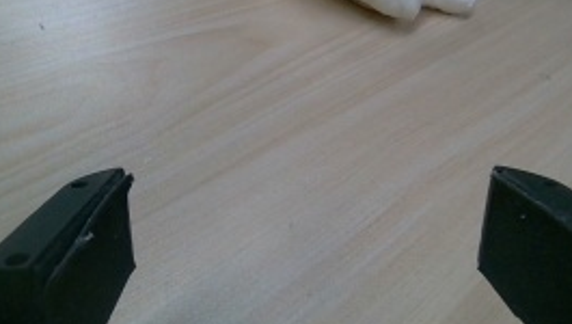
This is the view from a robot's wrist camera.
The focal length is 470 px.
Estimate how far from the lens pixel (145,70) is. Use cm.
19.2 centimeters
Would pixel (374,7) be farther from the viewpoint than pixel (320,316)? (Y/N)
Y
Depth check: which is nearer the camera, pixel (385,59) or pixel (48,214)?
pixel (48,214)
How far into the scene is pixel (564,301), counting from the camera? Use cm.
7.6 centimeters
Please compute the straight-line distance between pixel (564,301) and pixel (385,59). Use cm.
17.2 centimeters
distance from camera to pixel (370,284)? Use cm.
15.3 centimeters
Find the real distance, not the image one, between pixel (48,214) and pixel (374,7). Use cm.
21.5 centimeters
